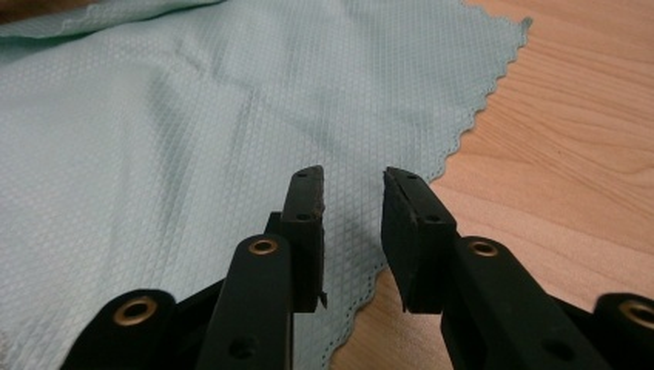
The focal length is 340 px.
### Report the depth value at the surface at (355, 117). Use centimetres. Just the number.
14.6

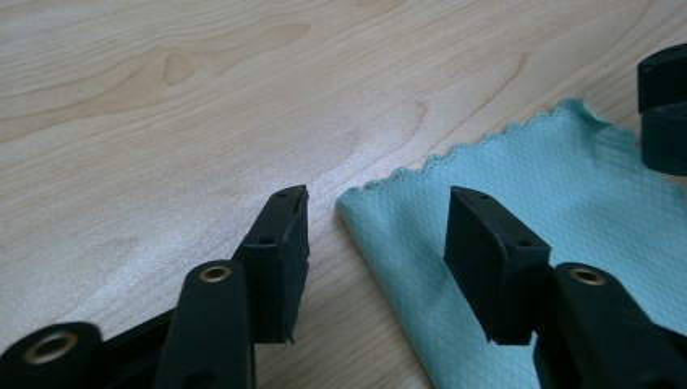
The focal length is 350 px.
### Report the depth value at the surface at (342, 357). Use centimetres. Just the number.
10.2

